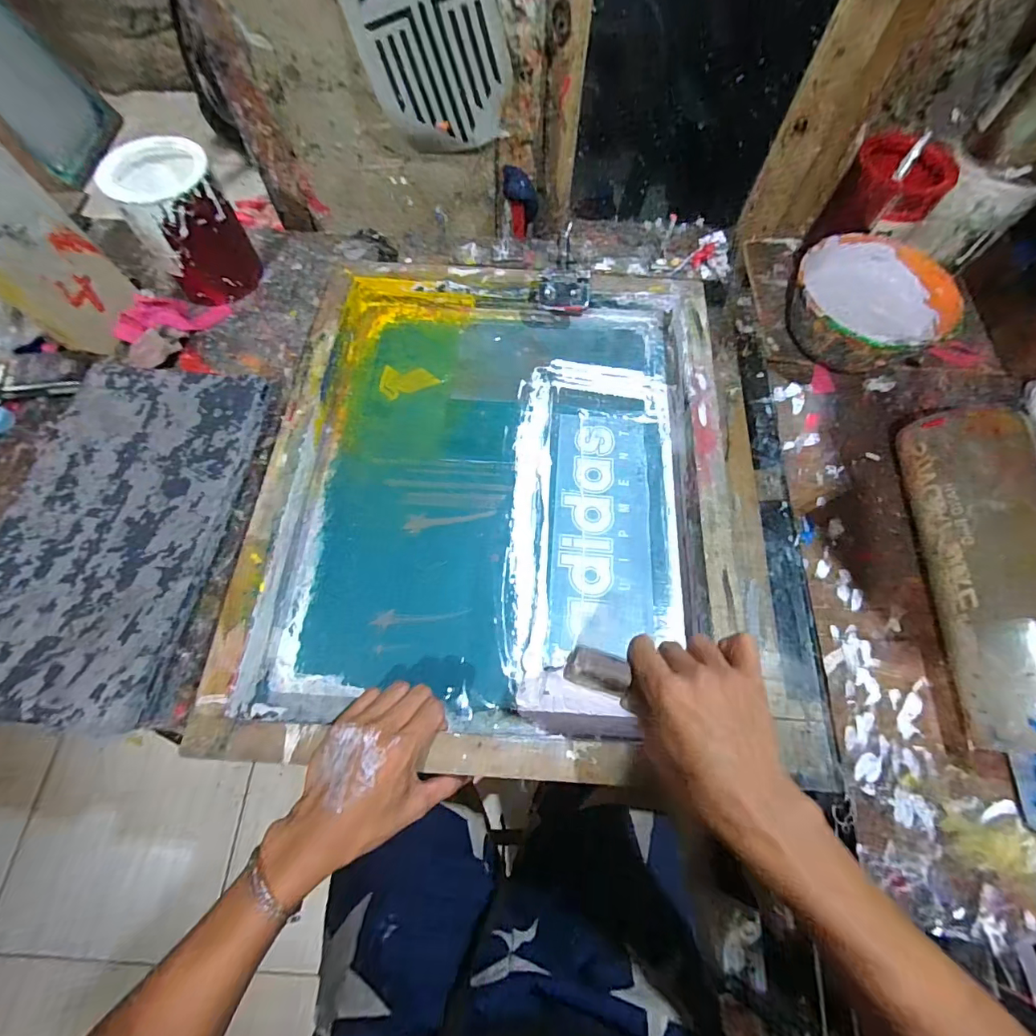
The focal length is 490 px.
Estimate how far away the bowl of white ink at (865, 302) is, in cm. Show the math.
Endpoints: (788, 304), (965, 305)
Actual size: about 21.1 cm
Apparent size = sqrt((965 - 788)^2 + (305 - 304)^2) = 177 px
Depth = focal length * actual size / apparent size = 490 * 21.1 / 177 = 58.4 cm
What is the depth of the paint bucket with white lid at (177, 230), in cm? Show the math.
Endpoints: (129, 141), (246, 296)
Actual size: about 23.5 cm
Apparent size = sqrt((246 - 129)^2 + (296 - 141)^2) = 194 px
Depth = focal length * actual size / apparent size = 490 * 23.5 / 194 = 59.4 cm
